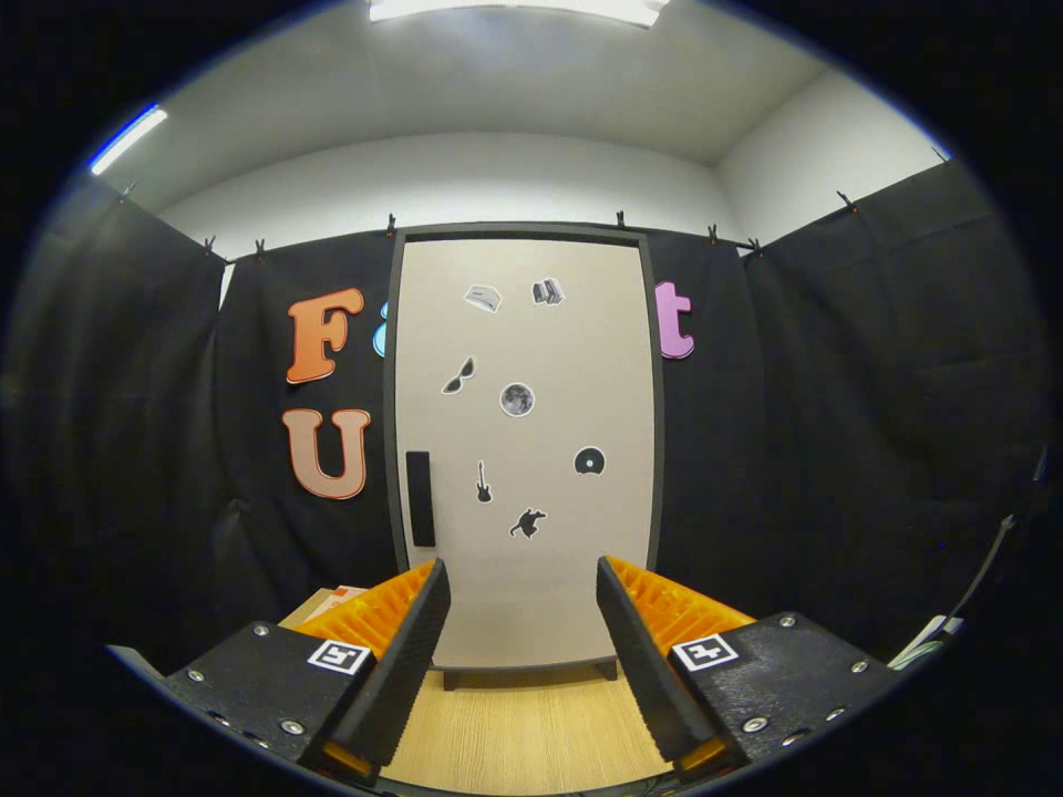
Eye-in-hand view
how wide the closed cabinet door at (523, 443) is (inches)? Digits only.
16.1
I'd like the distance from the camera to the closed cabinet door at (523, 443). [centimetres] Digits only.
51.1
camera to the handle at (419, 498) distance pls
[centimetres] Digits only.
47.0
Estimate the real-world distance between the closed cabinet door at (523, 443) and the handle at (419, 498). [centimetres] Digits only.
17.1
